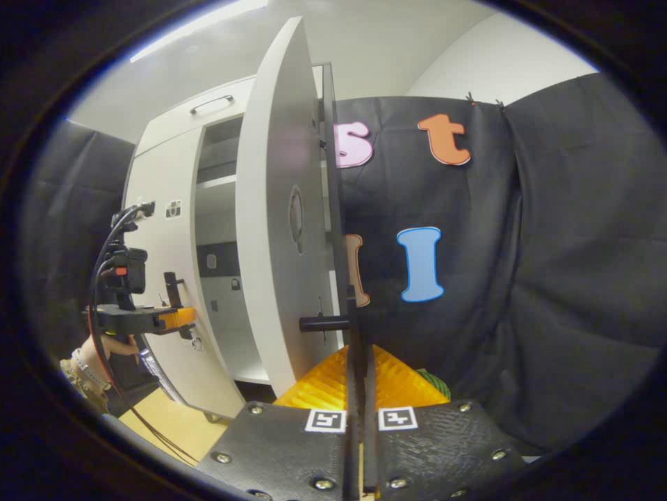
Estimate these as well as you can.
Q: From the camera, how far is the spot at (444, 218) (inches)? Round it. Answer in JSON.
A: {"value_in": 24}
Q: Is the separation between the spot at (420, 129) and the camera under 40 in? Answer in JSON.
A: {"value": true}
Q: Is the spot at (523, 204) set back farther from the camera than the spot at (267, 282)? Answer in JSON.
A: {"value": true}
Q: Kindly provide the distance between the spot at (464, 186) and the spot at (212, 297). Measure in inches. Round it. Answer in JSON.
A: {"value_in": 35}
Q: what is distance between the spot at (267, 282) and the spot at (444, 218)
Measure in inches. Round it. Answer in JSON.
A: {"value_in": 26}
Q: What depth does the camera see the spot at (464, 186) at (inches)? Round it. Answer in JSON.
A: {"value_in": 23}
Q: Tell me the distance from the viewpoint to the spot at (215, 255). Measure in inches. Round it. Answer in JSON.
A: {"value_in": 24}
